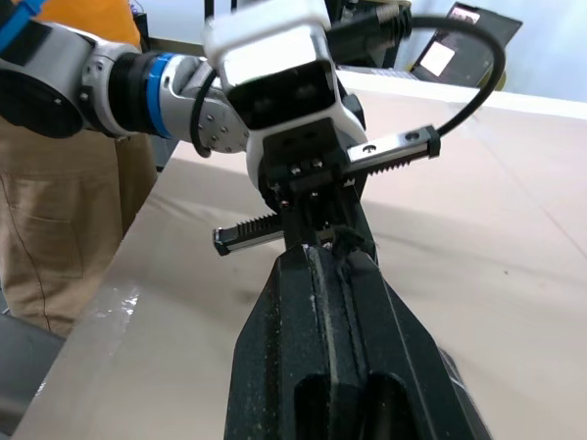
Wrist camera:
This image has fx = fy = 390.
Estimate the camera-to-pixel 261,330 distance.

approx. 68 millimetres

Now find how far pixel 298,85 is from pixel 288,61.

approx. 13 millimetres

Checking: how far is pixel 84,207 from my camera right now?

approx. 645 millimetres

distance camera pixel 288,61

approx. 132 millimetres

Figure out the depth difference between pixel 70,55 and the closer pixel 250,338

approx. 195 millimetres

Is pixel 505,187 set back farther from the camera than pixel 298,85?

yes

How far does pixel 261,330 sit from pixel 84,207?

approx. 676 millimetres

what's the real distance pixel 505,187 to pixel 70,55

approx. 431 millimetres

